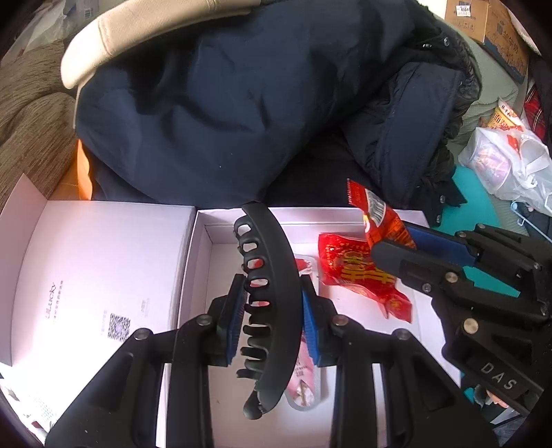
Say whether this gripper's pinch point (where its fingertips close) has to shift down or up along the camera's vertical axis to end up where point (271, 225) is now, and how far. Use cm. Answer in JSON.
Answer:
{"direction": "up", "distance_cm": 3.3}

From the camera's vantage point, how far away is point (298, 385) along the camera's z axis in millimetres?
139

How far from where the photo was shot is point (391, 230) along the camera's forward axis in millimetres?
105

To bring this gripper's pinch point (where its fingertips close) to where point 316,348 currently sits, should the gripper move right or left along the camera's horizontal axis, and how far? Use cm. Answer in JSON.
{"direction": "right", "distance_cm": 1.7}

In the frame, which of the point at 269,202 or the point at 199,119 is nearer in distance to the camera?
the point at 199,119

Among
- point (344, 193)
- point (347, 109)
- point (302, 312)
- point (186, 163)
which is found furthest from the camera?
point (344, 193)

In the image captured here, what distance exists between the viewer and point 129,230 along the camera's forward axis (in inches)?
5.98

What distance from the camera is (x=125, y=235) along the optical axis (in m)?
0.149

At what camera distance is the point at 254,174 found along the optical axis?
0.427ft

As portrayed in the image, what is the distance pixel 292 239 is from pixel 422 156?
0.145m

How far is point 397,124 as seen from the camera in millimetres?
138

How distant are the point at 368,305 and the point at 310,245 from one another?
0.087 m

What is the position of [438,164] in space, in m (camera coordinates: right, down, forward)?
(0.237, -0.081, 0.226)

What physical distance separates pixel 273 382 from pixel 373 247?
86 mm

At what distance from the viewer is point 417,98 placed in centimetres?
12.2

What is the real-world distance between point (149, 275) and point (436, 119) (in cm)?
25.4

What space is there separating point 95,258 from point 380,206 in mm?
214

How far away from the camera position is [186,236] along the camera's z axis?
15.9cm

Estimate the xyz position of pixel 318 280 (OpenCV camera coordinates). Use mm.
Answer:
(44, 56, 192)

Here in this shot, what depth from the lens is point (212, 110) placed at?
11.7 cm

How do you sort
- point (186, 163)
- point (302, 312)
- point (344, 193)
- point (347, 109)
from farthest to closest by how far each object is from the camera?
point (344, 193) > point (347, 109) > point (186, 163) > point (302, 312)

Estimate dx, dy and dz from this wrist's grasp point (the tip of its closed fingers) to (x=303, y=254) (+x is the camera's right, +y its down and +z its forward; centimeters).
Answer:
(3.2, -0.1, 8.4)

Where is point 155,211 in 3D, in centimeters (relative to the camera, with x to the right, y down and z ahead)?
(-10.3, -0.9, 16.7)

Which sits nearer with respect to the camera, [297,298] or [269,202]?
[297,298]

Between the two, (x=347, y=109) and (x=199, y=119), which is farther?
(x=347, y=109)

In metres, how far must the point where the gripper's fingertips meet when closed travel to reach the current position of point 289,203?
0.075

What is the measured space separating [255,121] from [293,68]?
0.041m
